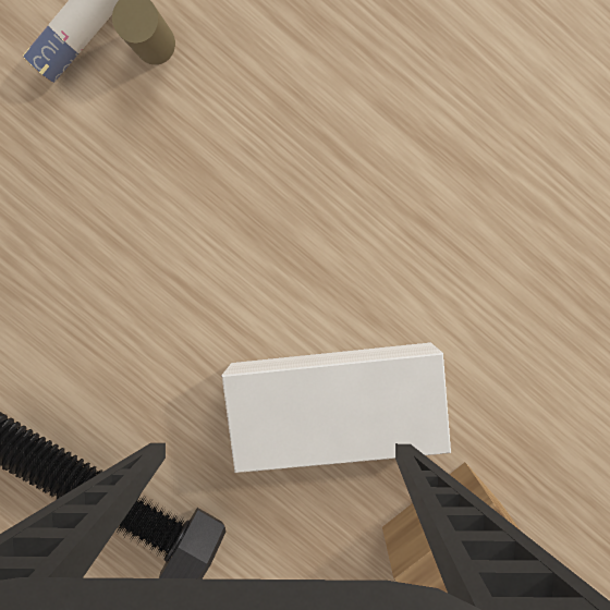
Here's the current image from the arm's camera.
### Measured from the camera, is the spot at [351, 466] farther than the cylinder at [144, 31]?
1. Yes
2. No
1

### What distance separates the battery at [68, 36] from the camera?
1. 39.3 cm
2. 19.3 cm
2

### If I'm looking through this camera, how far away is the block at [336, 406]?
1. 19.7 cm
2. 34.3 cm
1

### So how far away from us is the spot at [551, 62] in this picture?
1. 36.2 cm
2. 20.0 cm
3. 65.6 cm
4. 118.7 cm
2

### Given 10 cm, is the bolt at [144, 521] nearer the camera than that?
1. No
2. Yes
1

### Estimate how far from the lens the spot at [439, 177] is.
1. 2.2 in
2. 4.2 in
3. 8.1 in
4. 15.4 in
3

